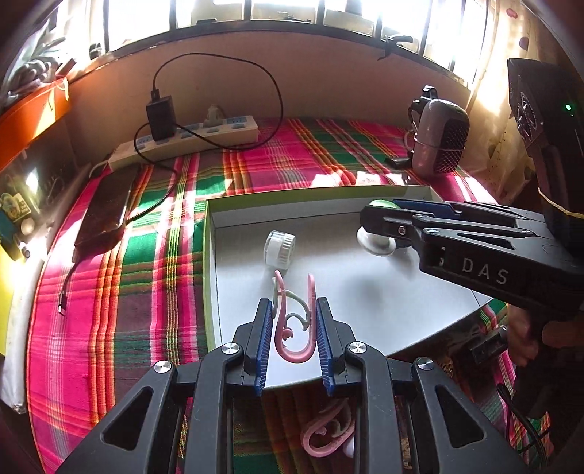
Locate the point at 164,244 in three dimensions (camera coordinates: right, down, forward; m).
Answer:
(-0.118, -0.003, 0.185)

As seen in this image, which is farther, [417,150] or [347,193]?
[417,150]

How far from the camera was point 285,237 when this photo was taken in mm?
163

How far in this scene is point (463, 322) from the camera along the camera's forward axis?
0.147 m

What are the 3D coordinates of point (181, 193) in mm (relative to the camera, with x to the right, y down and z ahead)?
(-128, -63, 232)

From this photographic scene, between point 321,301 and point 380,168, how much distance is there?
0.266 meters

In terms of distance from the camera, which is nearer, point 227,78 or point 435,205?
point 435,205

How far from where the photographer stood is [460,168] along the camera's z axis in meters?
0.371

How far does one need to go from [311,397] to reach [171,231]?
186 millimetres

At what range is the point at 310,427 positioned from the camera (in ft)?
0.311

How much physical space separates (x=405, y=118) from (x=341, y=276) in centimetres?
52.7

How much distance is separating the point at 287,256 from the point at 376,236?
0.068m

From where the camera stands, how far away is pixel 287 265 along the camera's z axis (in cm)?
16.7

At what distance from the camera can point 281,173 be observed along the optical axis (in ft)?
0.861

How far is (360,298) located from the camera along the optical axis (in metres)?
0.166

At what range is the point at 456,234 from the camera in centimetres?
7.2

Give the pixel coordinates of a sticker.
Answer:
(13, 208)

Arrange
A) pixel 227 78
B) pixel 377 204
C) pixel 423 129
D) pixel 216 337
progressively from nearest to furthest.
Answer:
pixel 216 337 < pixel 377 204 < pixel 423 129 < pixel 227 78
